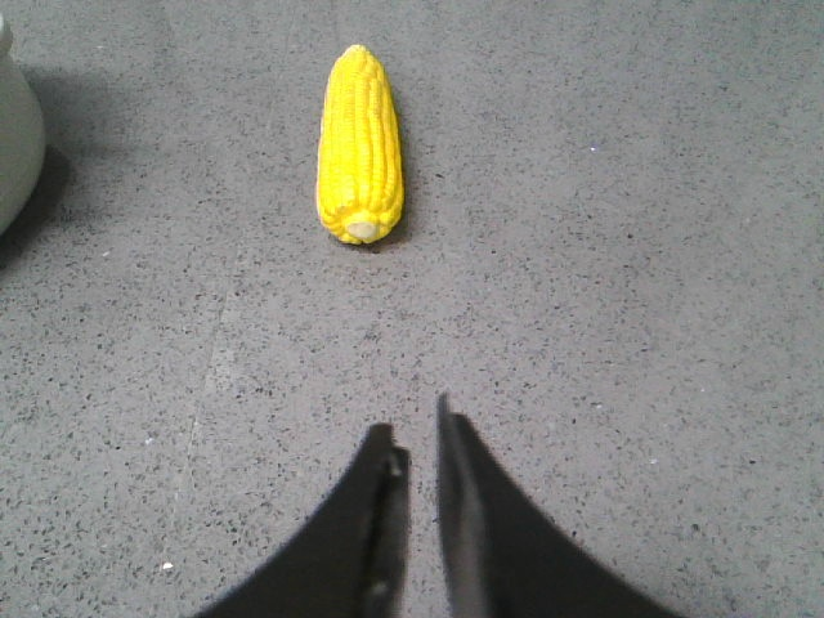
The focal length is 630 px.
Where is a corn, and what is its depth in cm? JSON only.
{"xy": [362, 143], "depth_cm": 37.7}
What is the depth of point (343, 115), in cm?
39.6
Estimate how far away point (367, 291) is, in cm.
36.6
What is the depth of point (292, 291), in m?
0.367
